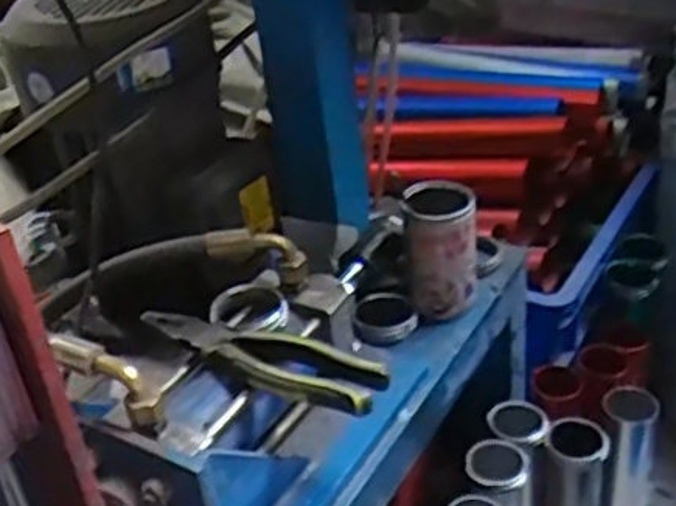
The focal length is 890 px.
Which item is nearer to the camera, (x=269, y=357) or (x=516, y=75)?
(x=269, y=357)

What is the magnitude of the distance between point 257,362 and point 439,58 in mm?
707

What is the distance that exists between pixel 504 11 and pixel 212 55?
29.58 inches

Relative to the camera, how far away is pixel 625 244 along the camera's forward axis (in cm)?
104.4

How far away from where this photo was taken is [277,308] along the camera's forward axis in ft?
2.248

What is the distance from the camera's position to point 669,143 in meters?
1.096

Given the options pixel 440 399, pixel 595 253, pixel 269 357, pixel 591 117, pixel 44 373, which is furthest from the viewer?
pixel 591 117

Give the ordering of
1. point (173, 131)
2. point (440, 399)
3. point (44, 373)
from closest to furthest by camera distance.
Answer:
1. point (44, 373)
2. point (440, 399)
3. point (173, 131)

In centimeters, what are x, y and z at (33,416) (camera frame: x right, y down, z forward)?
(-14.5, 7.8, 42.1)

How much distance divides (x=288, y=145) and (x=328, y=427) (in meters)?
0.275

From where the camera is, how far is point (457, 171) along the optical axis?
1.067 metres

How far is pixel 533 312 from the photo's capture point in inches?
37.44

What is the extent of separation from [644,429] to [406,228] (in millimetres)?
320

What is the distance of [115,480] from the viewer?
1.864 feet

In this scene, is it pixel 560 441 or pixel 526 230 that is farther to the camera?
pixel 526 230

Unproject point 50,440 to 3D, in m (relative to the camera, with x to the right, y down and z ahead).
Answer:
(-0.140, 0.091, 0.430)

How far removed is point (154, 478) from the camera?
55.4cm

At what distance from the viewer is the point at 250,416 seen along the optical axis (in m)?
0.628

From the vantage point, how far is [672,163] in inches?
42.98

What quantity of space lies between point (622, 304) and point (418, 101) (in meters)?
0.350

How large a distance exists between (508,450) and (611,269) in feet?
1.021

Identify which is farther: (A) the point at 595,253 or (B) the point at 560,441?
(A) the point at 595,253

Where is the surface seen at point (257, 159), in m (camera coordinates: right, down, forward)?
(-0.077, -0.090, 0.846)
